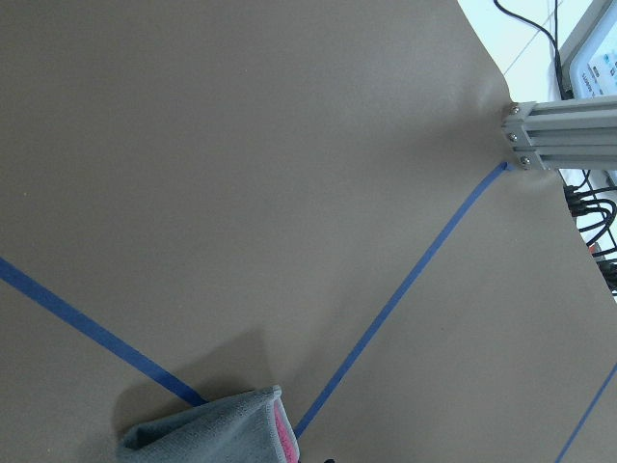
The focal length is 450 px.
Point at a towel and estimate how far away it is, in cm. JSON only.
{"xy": [245, 426], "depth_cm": 34.3}
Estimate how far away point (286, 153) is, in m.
0.347
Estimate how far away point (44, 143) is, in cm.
27.2
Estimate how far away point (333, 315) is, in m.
0.391
